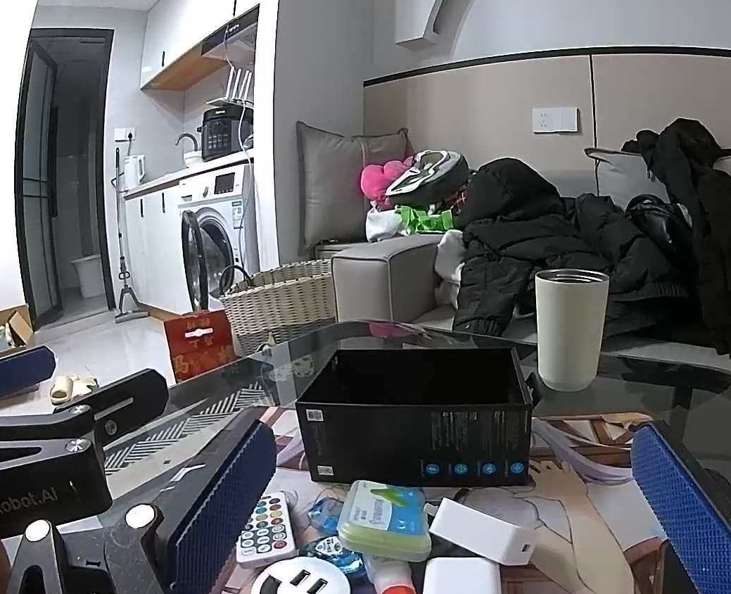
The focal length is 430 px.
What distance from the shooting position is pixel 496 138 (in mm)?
1505

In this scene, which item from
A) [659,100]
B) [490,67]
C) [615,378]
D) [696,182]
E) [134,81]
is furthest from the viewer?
[134,81]

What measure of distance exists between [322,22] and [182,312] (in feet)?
5.651

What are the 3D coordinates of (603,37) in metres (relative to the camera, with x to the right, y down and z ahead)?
(0.796, -0.951, 1.170)

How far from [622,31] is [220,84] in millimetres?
2473

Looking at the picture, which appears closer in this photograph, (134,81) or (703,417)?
(703,417)

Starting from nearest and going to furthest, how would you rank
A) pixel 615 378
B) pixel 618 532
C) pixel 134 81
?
1. pixel 618 532
2. pixel 615 378
3. pixel 134 81

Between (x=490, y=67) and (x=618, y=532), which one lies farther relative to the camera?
(x=490, y=67)

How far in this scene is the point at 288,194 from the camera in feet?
5.288

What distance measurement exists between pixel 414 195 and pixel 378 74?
0.807m

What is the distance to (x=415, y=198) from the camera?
56.01 inches

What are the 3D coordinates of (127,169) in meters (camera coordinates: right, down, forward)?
(-1.756, -0.894, 2.679)

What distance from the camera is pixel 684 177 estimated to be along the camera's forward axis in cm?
73.0

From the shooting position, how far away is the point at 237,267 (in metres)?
1.687

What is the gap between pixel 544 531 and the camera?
242 mm

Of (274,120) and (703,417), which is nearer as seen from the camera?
(703,417)

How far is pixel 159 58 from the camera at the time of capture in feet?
8.053

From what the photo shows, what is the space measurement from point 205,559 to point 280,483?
0.928 feet

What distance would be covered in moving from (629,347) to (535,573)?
0.673 metres

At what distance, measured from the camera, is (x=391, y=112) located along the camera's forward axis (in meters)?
1.788

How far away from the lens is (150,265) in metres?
2.610

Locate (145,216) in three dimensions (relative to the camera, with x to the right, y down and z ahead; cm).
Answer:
(-145.7, -51.4, 253.1)

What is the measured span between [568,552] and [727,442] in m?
0.218
